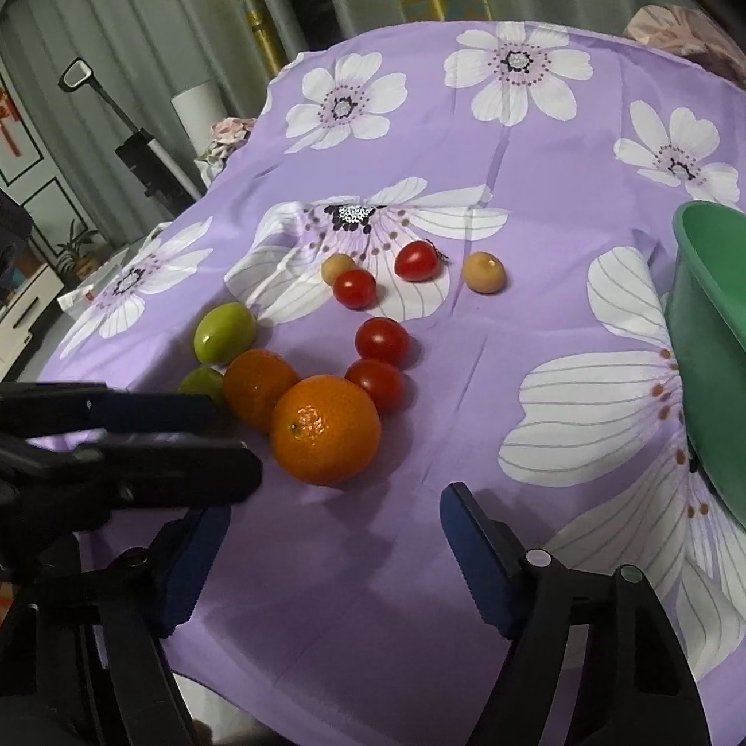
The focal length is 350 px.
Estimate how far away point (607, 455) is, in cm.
11.2
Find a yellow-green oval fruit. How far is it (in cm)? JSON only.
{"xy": [226, 330], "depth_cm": 21.2}
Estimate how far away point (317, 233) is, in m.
0.273
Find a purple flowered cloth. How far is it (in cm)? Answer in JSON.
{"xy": [552, 148], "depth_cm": 32.2}
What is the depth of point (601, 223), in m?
0.202
